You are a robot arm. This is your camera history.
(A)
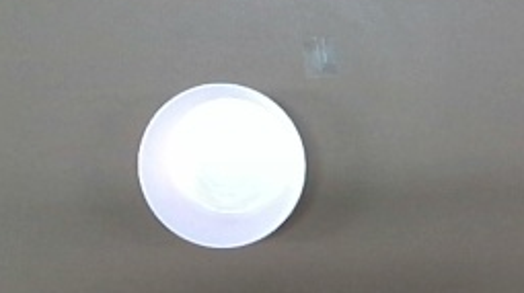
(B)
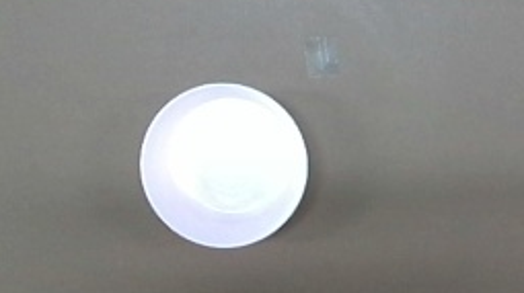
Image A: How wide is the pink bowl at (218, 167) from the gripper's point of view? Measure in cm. 12.4 cm.
